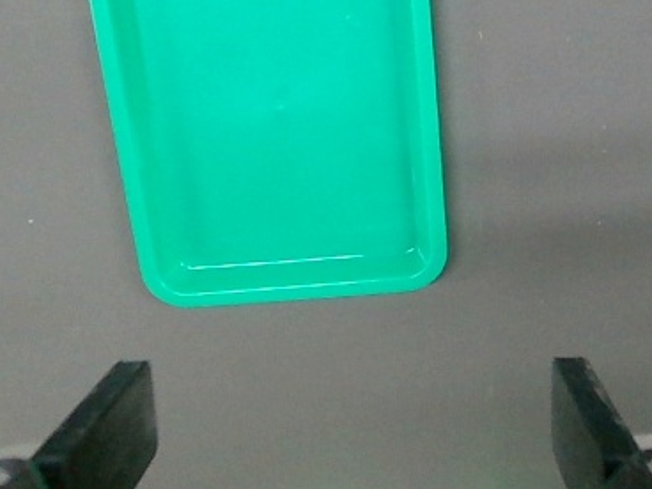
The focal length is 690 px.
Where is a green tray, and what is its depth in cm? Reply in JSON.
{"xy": [270, 94], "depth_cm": 57.7}
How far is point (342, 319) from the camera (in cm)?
62.8
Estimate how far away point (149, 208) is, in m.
0.573
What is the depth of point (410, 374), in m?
0.642
